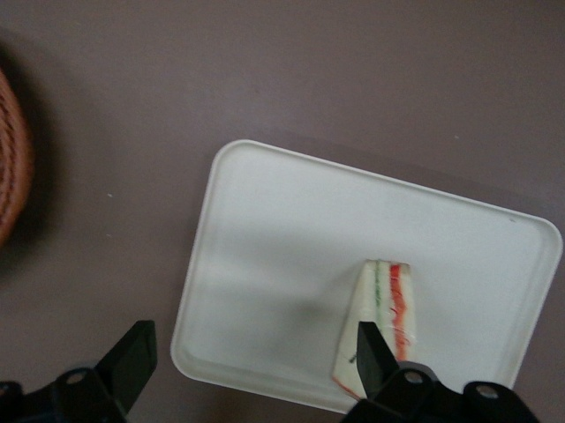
[INFO] which nearer the round reddish-brown wicker basket seen at x=11, y=159 vs the spot at pixel x=403, y=406: spot at pixel x=403, y=406
[INFO] the cream-beige tray seen at x=274, y=247 distance from lens (millimetres): 367
[INFO] camera range to the spot at pixel x=532, y=153 (millimetres): 359
[INFO] estimated depth of the spot at pixel x=117, y=42 (millimetres): 342
[INFO] sensor-to-spot at pixel x=165, y=339 distance (millimetres): 382
[INFO] viewer distance to the spot at pixel x=187, y=191 (millimetres): 362
[INFO] the spot at pixel x=139, y=164 z distance from camera (millimetres): 358
